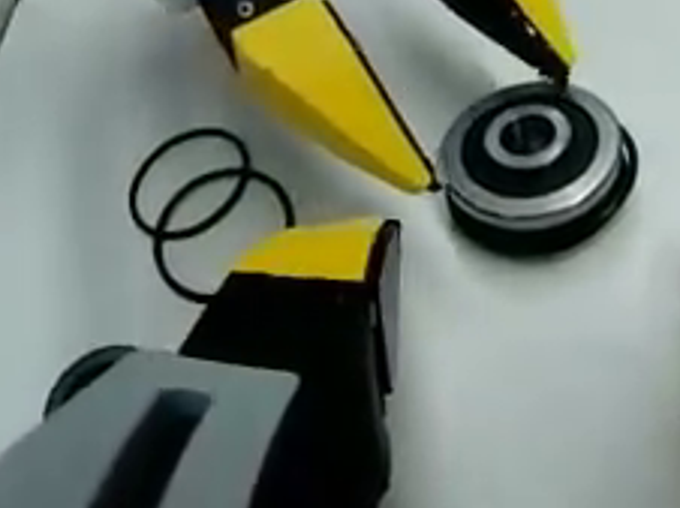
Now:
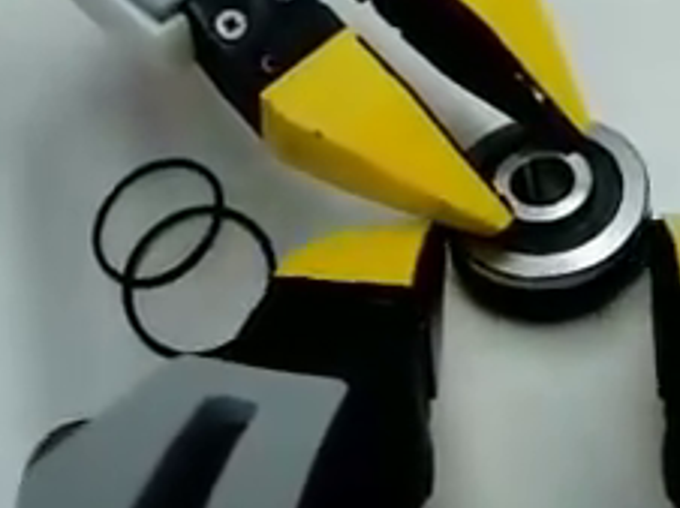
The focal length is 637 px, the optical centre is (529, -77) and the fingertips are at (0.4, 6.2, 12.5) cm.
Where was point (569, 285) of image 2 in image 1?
[546, 226]
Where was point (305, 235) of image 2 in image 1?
[320, 192]
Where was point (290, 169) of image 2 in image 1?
[293, 131]
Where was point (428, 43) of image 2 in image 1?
out of view
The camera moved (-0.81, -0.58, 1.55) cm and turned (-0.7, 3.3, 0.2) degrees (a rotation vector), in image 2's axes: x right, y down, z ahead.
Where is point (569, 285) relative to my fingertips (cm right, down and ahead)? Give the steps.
Same point in image 1: (546, 226)
Lens distortion: too large to triangulate
Depth by eye ≈ 10.4 cm
Right of the camera ≈ 0.7 cm
Down from the camera ≈ 6.7 cm
Offset = (right, down, depth) − fingertips = (0.7, 6.7, 10.4) − (0.4, 6.2, 12.5) = (0.3, 0.5, -2.1) cm
Is that point where the fingertips would close? yes
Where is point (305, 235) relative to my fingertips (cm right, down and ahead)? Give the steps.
Same point in image 1: (320, 192)
Lens distortion: too large to triangulate
Depth by eye ≈ 13.2 cm
Right of the camera ≈ -5.3 cm
Down from the camera ≈ 7.5 cm
Offset = (right, down, depth) − fingertips = (-5.3, 7.5, 13.2) − (0.4, 6.2, 12.5) = (-5.7, 1.3, 0.7) cm
Is that point where the fingertips would close? no
